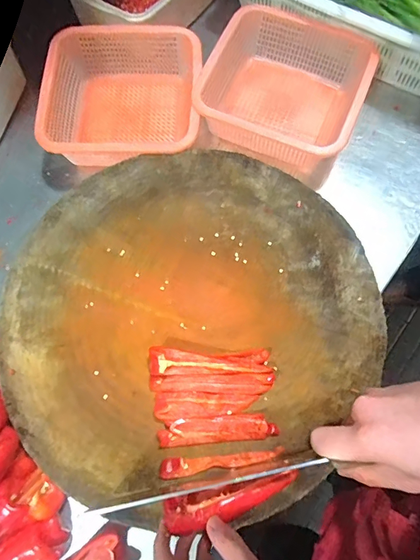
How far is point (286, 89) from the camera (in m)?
0.531
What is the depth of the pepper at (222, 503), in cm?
37.3
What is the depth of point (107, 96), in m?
0.538
